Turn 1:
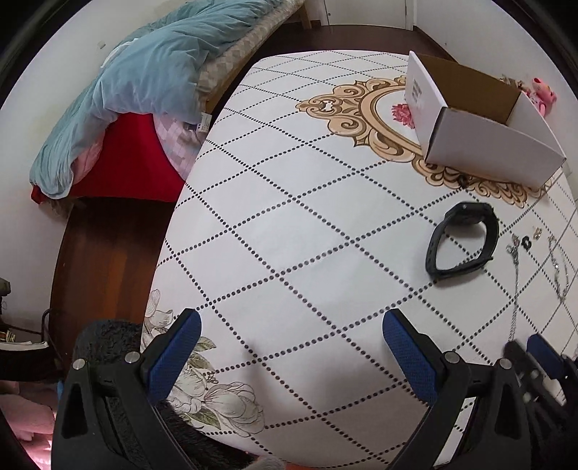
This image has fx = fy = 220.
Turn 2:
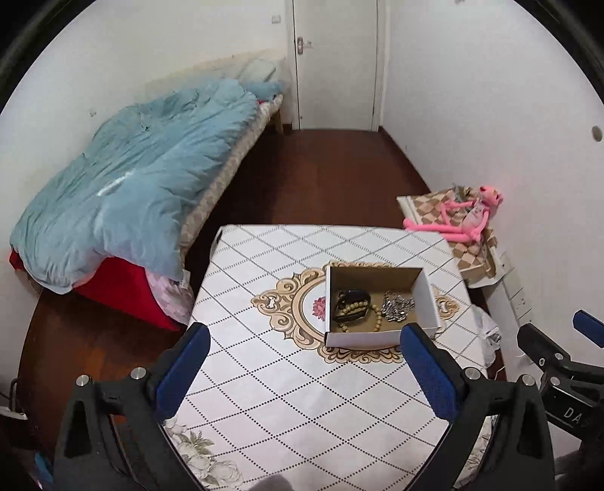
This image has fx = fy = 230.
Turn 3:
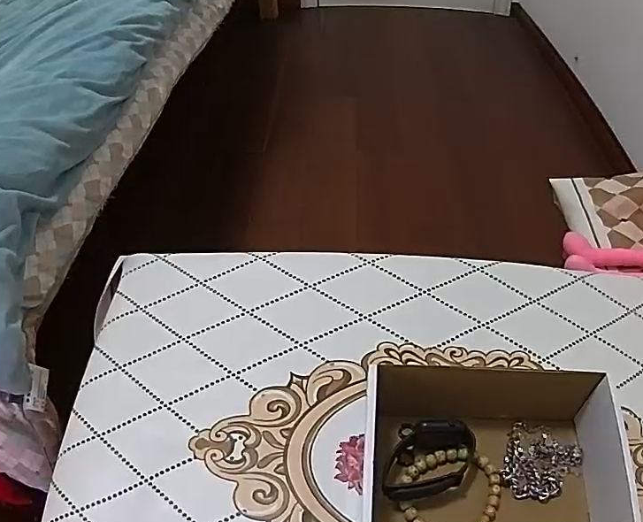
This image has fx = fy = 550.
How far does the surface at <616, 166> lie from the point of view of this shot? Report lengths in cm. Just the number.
137.2

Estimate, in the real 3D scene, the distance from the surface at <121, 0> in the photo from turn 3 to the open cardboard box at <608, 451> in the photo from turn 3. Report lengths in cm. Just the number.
98.1

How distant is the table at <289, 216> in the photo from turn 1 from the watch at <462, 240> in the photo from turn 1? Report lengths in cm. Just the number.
15.1

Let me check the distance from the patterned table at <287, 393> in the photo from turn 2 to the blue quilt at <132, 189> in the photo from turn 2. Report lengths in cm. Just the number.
55.7

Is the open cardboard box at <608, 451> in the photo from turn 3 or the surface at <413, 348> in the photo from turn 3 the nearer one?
open cardboard box at <608, 451> in the photo from turn 3

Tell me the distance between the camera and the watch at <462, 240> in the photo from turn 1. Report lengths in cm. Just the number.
14.4

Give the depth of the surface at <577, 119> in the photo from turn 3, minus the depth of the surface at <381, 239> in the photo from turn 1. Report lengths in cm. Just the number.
144.3

